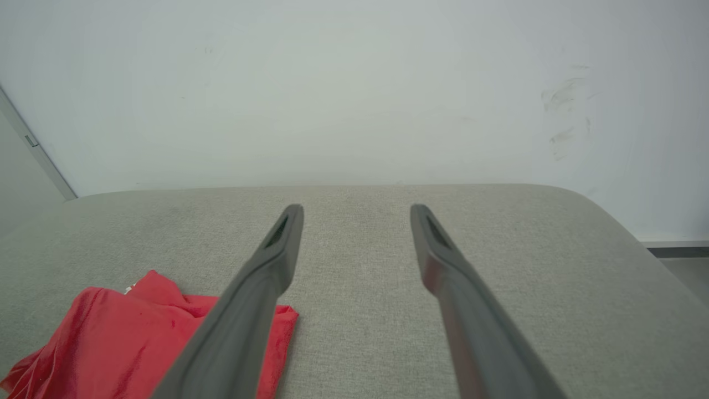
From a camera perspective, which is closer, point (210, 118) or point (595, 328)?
point (595, 328)

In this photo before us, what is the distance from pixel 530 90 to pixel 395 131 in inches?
11.30

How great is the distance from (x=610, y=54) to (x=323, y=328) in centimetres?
70.8

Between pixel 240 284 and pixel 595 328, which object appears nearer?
pixel 240 284

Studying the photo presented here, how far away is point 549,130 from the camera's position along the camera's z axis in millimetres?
585

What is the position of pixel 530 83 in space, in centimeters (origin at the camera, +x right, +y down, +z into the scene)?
(36.3, -23.1, 54.2)

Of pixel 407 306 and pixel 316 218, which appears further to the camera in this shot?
pixel 316 218

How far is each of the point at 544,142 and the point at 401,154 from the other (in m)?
0.32

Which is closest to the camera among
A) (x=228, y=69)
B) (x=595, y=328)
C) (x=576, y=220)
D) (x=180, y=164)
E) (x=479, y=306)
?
(x=479, y=306)

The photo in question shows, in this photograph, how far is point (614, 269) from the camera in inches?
11.90

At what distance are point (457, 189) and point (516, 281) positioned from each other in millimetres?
213

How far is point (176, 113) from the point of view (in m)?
0.67

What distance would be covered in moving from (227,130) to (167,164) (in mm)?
236

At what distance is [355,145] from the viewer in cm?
65.3

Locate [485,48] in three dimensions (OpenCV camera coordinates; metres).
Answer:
(0.260, -0.289, 0.521)

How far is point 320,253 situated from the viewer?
0.35 m

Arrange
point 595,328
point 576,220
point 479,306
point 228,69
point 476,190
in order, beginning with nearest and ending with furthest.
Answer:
1. point 479,306
2. point 595,328
3. point 576,220
4. point 476,190
5. point 228,69

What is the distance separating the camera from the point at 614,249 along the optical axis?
330mm

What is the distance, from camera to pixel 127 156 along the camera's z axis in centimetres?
75.8

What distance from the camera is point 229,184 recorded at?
2.481ft

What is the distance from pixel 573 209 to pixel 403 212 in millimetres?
265

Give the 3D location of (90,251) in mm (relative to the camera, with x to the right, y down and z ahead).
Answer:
(-405, 85, 400)

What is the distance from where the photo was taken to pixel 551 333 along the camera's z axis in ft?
0.80
